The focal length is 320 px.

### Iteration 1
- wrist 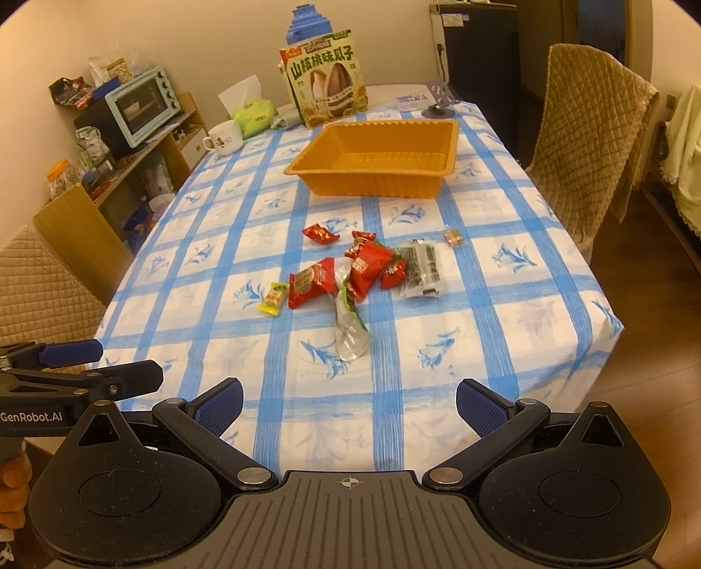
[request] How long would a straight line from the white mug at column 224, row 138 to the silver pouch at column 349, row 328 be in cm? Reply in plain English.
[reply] I'd say 72.4 cm.
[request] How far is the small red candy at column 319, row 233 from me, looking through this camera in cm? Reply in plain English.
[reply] Estimated at 46.1 cm.

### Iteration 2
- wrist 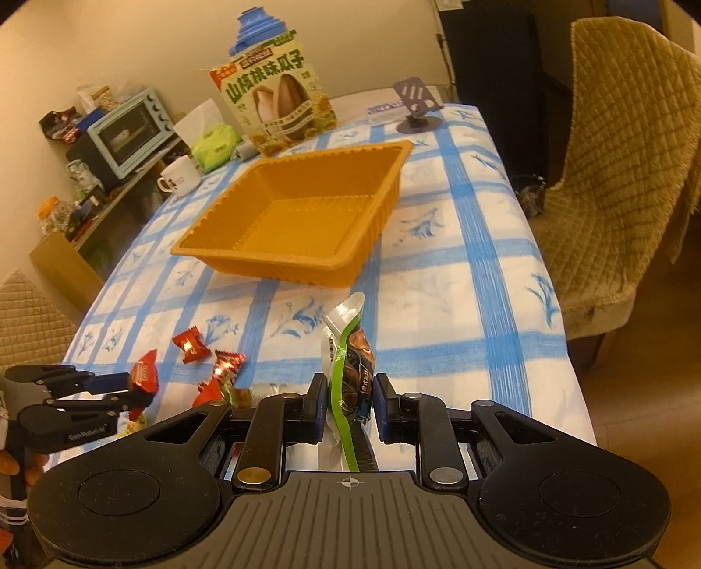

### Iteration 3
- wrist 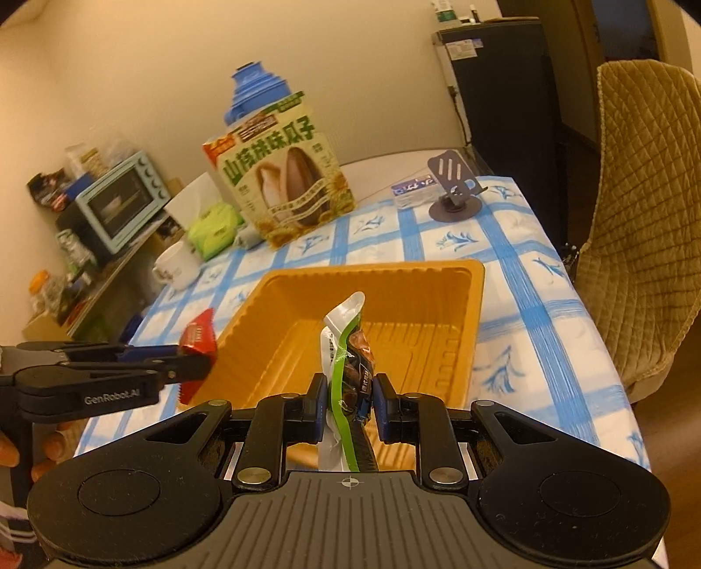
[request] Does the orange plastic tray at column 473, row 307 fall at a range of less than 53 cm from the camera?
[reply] Yes.

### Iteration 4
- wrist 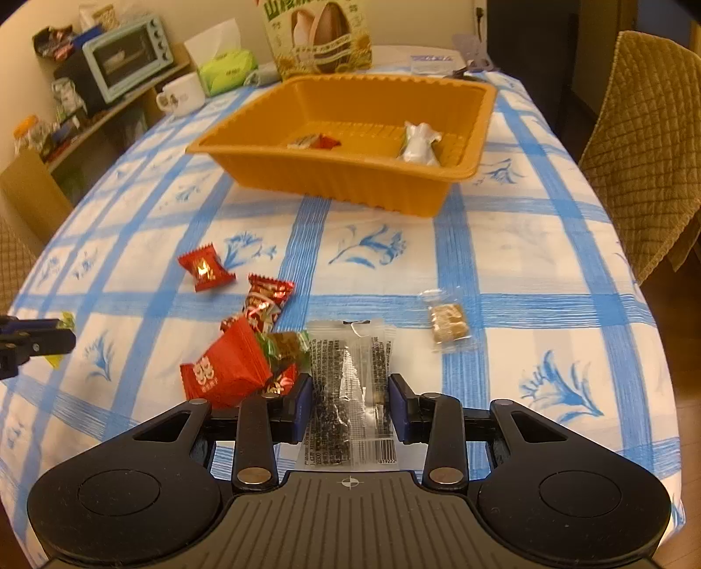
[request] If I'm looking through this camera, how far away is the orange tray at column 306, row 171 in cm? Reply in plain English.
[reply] Its depth is about 25.7 cm.
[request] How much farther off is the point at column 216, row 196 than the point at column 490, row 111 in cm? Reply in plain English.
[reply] Estimated 8.7 cm.
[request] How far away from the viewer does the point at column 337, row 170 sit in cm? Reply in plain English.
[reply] Roughly 24.0 cm from the viewpoint.
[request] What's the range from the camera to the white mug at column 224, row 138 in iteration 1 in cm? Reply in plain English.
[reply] Approximately 77.6 cm.

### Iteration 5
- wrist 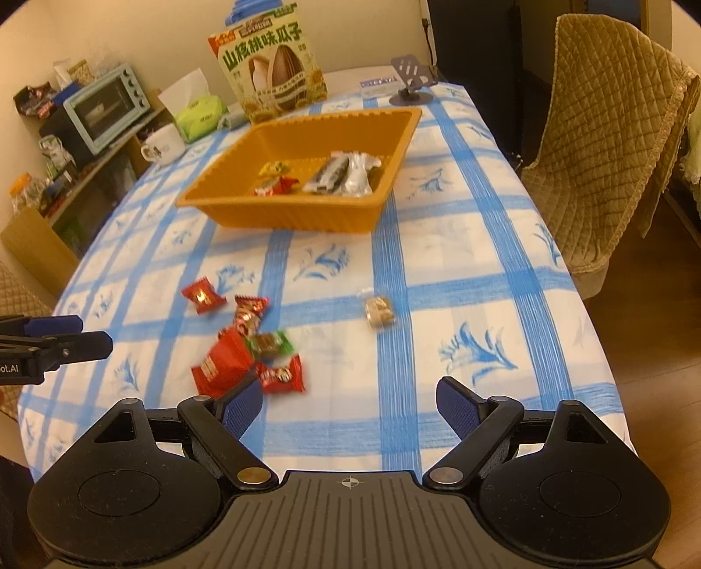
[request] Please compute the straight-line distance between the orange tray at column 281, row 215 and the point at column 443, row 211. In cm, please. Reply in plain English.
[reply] ~17.4 cm
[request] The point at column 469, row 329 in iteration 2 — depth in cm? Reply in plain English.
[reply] That's 25.4 cm.
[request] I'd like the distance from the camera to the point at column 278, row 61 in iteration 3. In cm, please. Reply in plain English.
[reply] The point at column 278, row 61 in iteration 3 sits about 93.2 cm away.
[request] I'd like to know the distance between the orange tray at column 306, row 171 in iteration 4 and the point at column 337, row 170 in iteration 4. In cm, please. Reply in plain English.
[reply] Close to 3.2 cm.
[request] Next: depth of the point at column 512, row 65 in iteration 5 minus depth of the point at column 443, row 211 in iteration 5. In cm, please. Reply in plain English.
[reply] 41.1 cm.
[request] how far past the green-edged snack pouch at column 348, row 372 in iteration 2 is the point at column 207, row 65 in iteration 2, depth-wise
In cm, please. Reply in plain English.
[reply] My estimate is 95.0 cm.
